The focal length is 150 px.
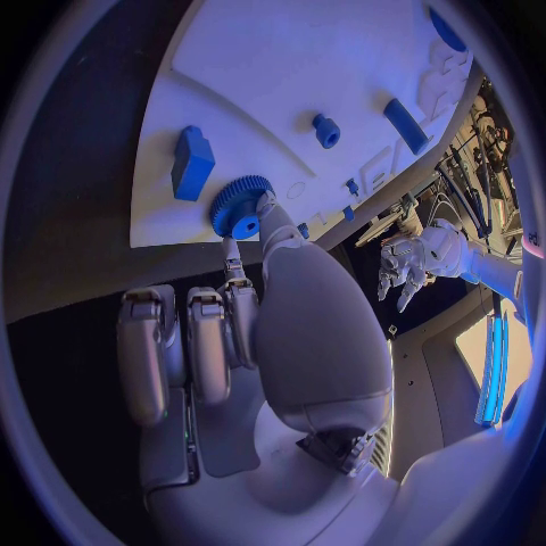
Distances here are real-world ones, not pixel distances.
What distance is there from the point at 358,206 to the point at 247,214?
32.9cm

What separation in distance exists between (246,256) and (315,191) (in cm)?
14.6

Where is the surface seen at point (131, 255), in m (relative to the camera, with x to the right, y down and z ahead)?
(-0.129, -0.013, 0.109)

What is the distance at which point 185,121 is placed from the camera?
0.176ft

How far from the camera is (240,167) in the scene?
9.7 centimetres

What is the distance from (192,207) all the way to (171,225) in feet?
0.076

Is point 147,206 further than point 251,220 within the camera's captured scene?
No

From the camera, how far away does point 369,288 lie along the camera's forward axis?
7.285 feet

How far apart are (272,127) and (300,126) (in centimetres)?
1.9

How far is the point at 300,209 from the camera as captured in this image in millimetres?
202

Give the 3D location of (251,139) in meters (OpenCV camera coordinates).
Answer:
(-0.011, -0.066, 0.081)

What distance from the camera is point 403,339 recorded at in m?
1.846

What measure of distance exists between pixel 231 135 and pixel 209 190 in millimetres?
38

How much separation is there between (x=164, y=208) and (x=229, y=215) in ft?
0.164

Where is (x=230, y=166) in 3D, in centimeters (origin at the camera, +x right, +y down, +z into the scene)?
(-2.6, -5.7, 9.2)

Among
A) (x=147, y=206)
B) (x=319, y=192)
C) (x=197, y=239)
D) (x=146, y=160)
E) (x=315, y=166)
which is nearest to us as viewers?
(x=146, y=160)

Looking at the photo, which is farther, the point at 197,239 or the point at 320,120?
the point at 197,239

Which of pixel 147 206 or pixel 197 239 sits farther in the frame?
pixel 197 239

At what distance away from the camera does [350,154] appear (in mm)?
128

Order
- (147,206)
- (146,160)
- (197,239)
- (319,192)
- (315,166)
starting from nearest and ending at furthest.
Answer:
(146,160), (147,206), (315,166), (197,239), (319,192)

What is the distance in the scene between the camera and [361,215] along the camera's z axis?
41.7 cm

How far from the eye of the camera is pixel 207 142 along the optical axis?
0.059 metres

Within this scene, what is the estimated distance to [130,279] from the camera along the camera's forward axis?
0.134 metres
